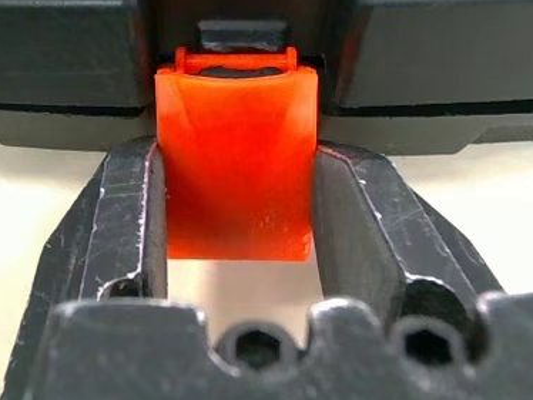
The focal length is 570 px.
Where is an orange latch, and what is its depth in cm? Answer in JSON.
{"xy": [235, 113], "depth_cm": 9.3}
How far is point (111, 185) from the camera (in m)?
0.08
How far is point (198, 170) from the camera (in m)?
0.10
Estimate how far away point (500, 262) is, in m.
0.12
